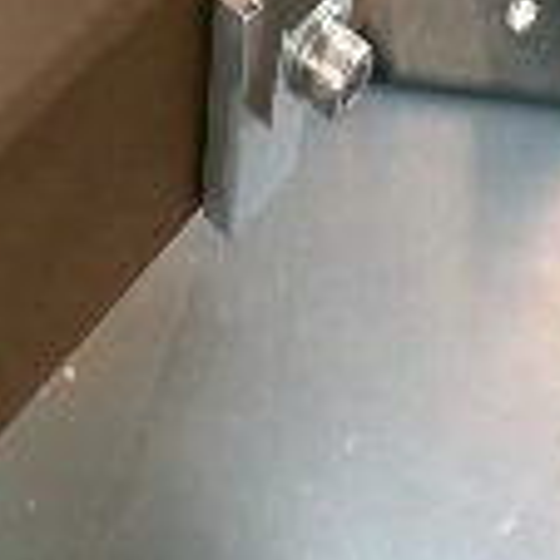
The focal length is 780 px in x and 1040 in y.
Depth of the spot at (408, 309) minus depth of the spot at (215, 483)? Tell me briefly. Looks like 3.4 cm.
Depth of the spot at (542, 344) minus depth of the spot at (131, 76)? Tell me briefly. Looks like 15.1 cm.
Depth of the spot at (294, 284) minus depth of the spot at (32, 76)? Tell me briefly. Looks like 15.8 cm.
Range to the spot at (369, 195)? Tell me briefly. 26.4 cm.
How far is the spot at (294, 284) from the spot at (408, 309)? Tell me briefly. About 3.5 cm.
In the actual world, the spot at (369, 195) is how far from the spot at (542, 344)? Tell me briefly. Around 6.2 cm.
Roughly how far is the spot at (131, 76) from the spot at (215, 483) in the actual scene? Tell me briefly. Best guess: 13.1 cm.
